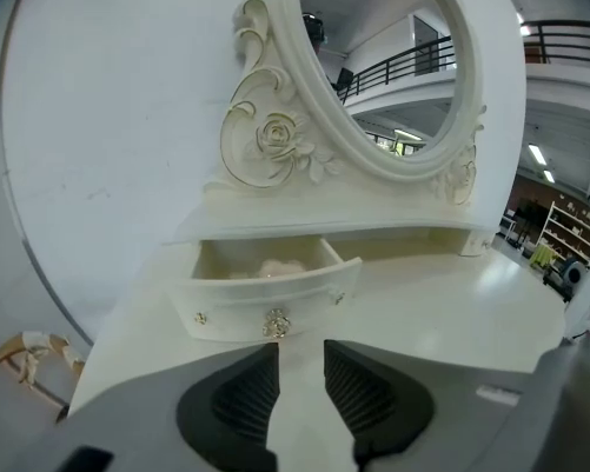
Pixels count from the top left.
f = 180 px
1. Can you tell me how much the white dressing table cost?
No, I can't tell its price from a photo.
2. is the spot at pixel (295, 198) closer than 70 cm to the camera
(yes/no)
Yes.
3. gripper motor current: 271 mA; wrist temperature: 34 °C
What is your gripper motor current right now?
271 mA
4. In terms of depth, which comes first from the camera: the spot at pixel (310, 224) or the spot at pixel (406, 290)?
The spot at pixel (310, 224).
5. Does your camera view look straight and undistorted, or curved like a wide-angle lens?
It looks curved, with the wide-angle distortion bending lines near the edges.
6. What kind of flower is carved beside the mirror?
A rose with leaves
7. what depth is the drawer near (266, 303) at
~14.5 cm.
8. What distance is the ornate metal knob near (277, 325) from the camera at?
~15.9 cm.
